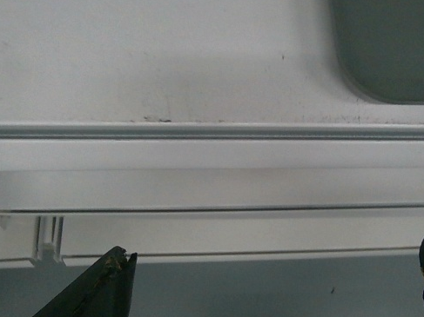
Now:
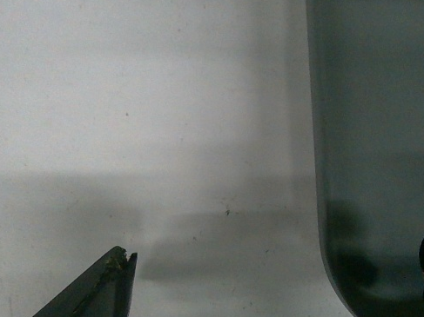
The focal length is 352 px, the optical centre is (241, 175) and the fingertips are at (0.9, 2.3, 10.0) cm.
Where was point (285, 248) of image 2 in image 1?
[316, 77]
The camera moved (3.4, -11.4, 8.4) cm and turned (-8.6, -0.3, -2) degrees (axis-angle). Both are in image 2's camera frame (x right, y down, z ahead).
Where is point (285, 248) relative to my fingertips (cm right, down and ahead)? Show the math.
Match in image 1: (316, 77)
Lens distortion: small
Without the rotation = (316, 77) rotated by (8.6, 0.3, 2) degrees = (327, 20)
Disparity in y = 20 − 248 = -228 px
Pixels from centre = 20 − 175 = -155 px
Depth = (focal length × move down − pixels from centre × move ahead) / disparity = (352 × (-11.4) − (-155) × 8.4) / (-228) = (-4012.8 − (-1302)) / (-228) = -2710.8 / (-228) = 11.9 cm
Right of the camera = (x − centre x) × depth / focal length = (285 − 241) × 11.9 / 352 = 1.5 cm
Down from the camera = (y − centre y) × depth / focal length = (248 − 175) × 11.9 / 352 = 2.5 cm
Offset = (right, down, depth) − fingertips = (1.5, 2.5, 11.9) − (0.9, 2.3, 10.0) = (0.6, 0.2, 1.9) cm
Would closing now pinch that exact spot? maybe
